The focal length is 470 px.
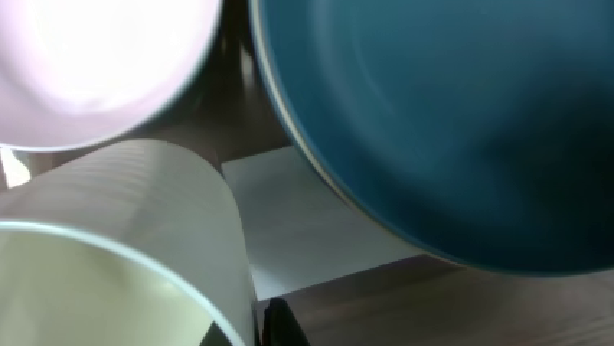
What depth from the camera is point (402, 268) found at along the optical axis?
0.249m

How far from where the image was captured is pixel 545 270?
0.172 m

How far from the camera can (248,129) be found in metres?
0.227

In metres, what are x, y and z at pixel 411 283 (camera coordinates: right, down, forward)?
(0.053, 0.057, 0.251)

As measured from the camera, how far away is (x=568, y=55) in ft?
0.718

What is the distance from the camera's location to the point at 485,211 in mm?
197

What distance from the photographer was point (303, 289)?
0.789 ft

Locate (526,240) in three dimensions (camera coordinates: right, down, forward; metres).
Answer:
(0.081, 0.025, 0.184)

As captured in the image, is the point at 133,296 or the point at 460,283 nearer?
the point at 133,296

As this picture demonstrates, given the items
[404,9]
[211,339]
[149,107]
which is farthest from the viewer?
[404,9]

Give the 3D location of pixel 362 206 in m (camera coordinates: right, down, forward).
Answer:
(0.019, 0.011, 0.165)

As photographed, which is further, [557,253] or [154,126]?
[154,126]

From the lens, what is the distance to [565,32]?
219mm

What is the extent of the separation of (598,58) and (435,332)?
15.3 centimetres

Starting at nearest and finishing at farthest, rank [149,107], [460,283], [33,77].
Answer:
1. [149,107]
2. [33,77]
3. [460,283]

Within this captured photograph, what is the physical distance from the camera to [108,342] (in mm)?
127

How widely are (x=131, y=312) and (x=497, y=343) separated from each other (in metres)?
0.207

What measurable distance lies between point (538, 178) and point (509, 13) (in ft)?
0.245

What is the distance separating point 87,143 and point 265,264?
0.375ft

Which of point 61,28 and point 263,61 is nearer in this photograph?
point 263,61

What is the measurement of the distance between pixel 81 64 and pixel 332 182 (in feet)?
0.384

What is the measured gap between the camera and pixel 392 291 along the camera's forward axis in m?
0.249
